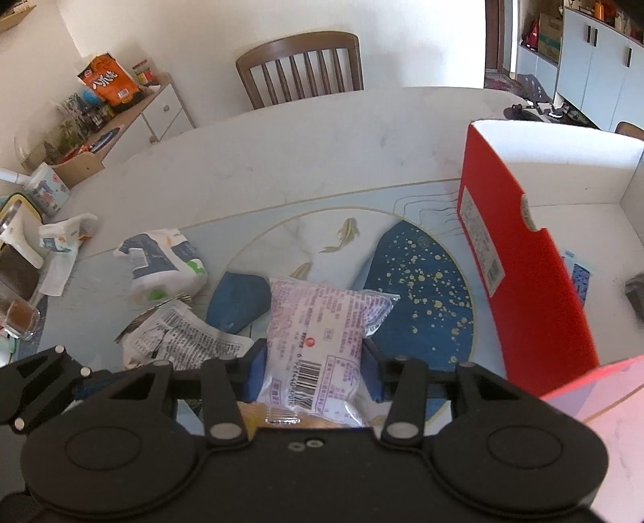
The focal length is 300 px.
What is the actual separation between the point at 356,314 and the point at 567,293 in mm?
115

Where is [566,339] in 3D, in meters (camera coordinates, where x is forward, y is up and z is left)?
(0.116, -0.034, -0.133)

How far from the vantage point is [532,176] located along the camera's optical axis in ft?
0.782

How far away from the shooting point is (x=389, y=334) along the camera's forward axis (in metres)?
0.237

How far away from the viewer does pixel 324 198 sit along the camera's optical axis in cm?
33.9

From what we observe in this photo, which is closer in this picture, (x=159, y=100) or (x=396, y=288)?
(x=396, y=288)

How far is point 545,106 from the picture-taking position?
313 mm

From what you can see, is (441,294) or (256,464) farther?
(441,294)

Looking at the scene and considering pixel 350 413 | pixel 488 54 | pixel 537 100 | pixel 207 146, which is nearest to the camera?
pixel 350 413

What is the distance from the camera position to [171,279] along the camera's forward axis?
0.843 ft

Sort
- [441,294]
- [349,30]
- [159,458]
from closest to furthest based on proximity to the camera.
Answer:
[159,458], [441,294], [349,30]

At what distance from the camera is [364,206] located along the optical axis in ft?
1.051

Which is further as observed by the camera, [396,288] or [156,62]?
[156,62]

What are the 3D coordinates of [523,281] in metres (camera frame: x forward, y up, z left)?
(0.165, -0.003, -0.138)

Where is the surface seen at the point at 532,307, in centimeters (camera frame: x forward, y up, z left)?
(15.5, -2.0, -13.8)

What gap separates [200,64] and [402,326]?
3.974 ft

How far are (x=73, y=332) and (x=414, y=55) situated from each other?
1.333m

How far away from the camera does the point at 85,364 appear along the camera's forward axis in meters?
0.281

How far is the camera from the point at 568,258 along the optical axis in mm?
214

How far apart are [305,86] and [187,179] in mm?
843

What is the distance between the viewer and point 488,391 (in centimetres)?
7.3

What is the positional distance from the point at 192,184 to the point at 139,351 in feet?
0.942

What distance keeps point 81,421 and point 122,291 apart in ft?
1.135
